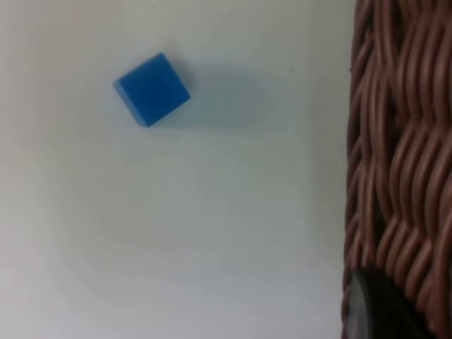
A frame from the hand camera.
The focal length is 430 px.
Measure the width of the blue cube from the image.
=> 35 millimeters
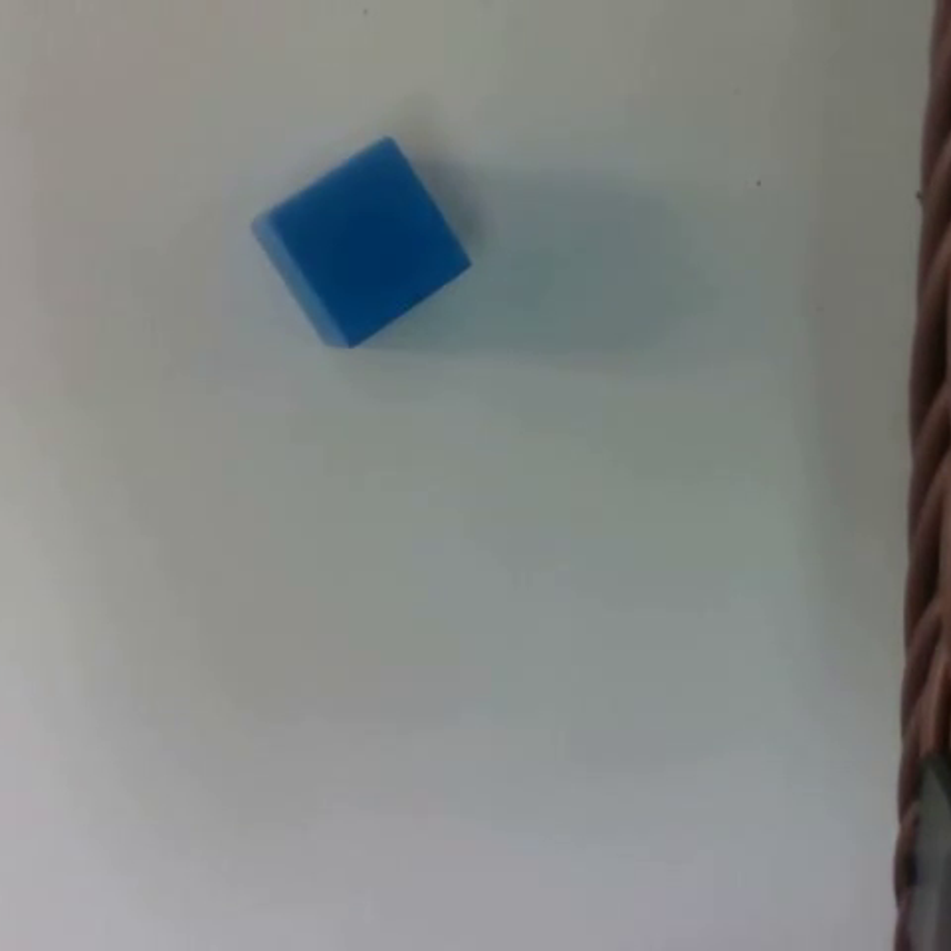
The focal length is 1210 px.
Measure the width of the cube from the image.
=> 34 millimeters
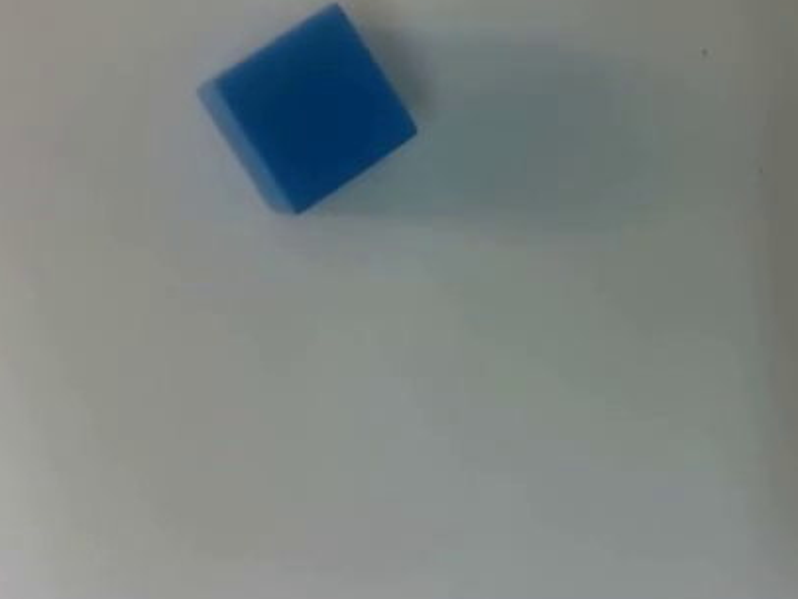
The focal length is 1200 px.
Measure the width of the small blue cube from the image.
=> 35 millimeters
